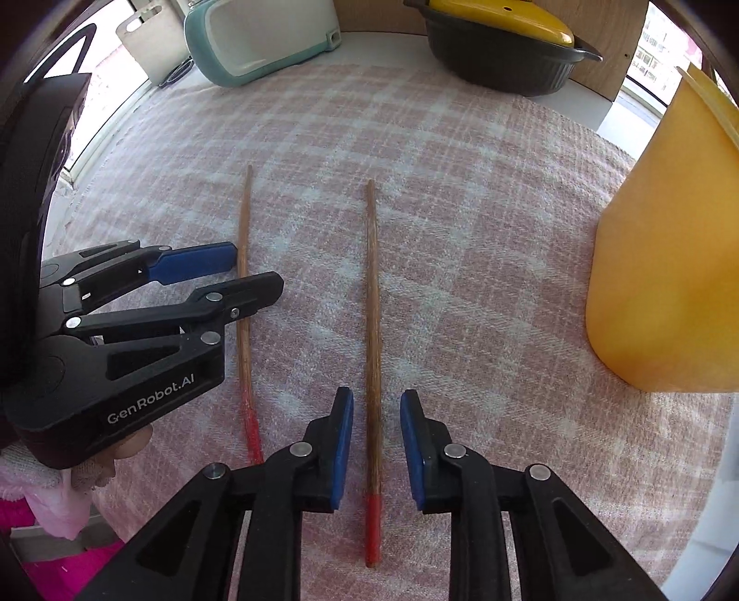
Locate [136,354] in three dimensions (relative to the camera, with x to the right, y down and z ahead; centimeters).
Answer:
(-7.2, 1.0, 6.4)

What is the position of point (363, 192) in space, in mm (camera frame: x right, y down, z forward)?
(-6, -80, 164)

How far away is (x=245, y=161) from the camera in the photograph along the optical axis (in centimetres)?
18.6

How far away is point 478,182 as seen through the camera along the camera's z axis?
0.516 ft

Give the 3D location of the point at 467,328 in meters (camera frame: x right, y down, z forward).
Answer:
(0.048, 0.003, 0.138)

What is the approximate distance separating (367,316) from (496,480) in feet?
0.32

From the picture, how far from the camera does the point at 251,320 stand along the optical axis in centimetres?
15.3

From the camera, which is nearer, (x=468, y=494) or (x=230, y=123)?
(x=468, y=494)

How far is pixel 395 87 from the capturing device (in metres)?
0.19

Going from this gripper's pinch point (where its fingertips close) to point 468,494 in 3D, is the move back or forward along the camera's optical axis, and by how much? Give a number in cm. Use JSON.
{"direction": "back", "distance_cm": 6.9}

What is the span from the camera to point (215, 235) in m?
0.17

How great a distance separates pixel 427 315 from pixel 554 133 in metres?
0.20

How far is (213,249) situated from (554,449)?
8.65 inches

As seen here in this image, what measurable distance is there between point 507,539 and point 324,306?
0.526 ft

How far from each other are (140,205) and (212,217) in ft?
0.42

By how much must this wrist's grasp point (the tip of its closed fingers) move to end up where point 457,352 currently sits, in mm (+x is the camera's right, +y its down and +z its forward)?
(41, -21, 7)

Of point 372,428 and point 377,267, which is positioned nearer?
point 372,428

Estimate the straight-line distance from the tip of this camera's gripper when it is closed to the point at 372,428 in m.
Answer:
0.01

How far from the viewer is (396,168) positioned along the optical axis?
6.53 inches

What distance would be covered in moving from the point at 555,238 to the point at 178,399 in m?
0.20

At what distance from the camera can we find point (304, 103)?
19.7 cm

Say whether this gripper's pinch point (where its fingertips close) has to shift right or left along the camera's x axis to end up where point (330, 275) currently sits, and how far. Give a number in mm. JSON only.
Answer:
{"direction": "left", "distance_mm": 24}

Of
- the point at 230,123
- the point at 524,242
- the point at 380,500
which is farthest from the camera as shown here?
the point at 230,123

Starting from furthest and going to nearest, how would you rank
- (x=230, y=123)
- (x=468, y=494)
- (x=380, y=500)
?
(x=230, y=123) → (x=380, y=500) → (x=468, y=494)

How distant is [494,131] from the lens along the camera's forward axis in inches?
6.57

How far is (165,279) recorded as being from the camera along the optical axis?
12.3 cm

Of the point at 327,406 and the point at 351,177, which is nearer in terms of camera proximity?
the point at 327,406
